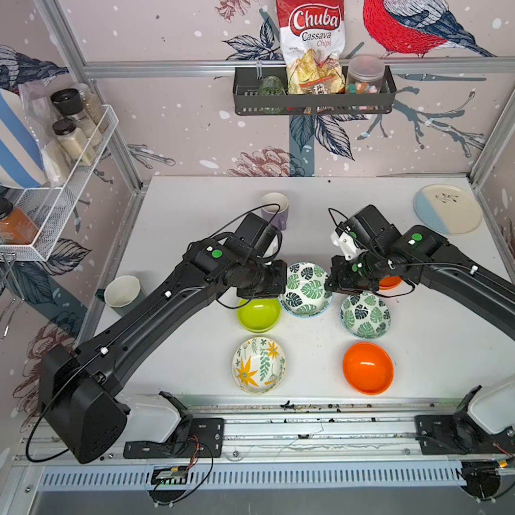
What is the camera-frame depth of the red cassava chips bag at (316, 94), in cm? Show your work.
Edge pixels: (289, 94), (344, 94)
Actual span ≈ 14.2 cm
Apparent span = 344 - 289 = 55 px
Focal length ≈ 360 px
Distance from the camera = focal length · actual span / apparent span = 360 · 14.2 / 55 = 92.9 cm
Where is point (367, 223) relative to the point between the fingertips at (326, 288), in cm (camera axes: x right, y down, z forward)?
5.3, -14.6, -16.7
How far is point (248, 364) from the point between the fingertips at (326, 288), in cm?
26.7
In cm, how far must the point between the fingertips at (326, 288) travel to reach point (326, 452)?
33.2
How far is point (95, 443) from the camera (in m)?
0.42
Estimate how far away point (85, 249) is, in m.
0.99
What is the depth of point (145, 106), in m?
1.06
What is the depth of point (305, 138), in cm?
118.4
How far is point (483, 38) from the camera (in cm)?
92.0
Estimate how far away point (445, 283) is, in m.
0.52
